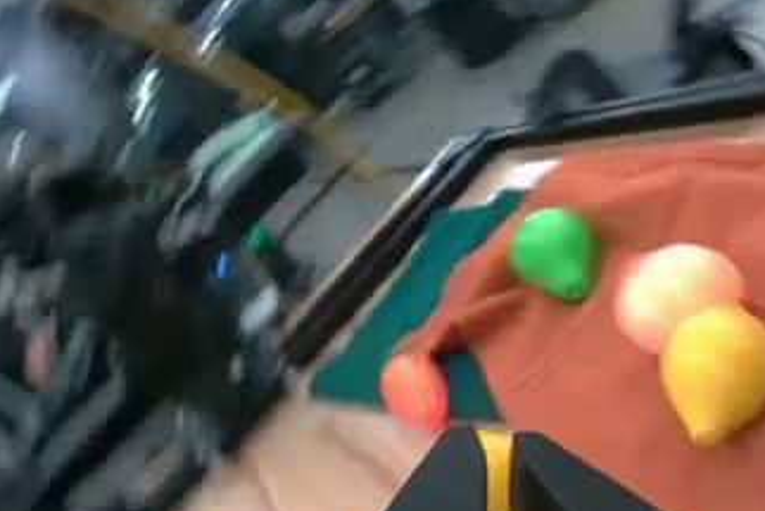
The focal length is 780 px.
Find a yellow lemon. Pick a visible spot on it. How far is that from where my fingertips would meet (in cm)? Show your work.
Where the fingertips would meet: pixel (480, 463), depth: about 10.9 cm
Yellow lemon: pixel (721, 362), depth: about 28.9 cm
Forward = object depth - fingertip depth = 28.9 - 10.9 = 18.0 cm
Right of the fingertips: about 10.8 cm
Down from the fingertips: about -0.7 cm
Straight-line distance = sqrt(forward^2 + right^2 + down^2) = sqrt(18.0^2 + 10.8^2 + (-0.7)^2) = 21.0 cm
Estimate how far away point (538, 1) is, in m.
4.320
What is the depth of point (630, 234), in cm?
44.4
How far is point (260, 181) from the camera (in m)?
1.033
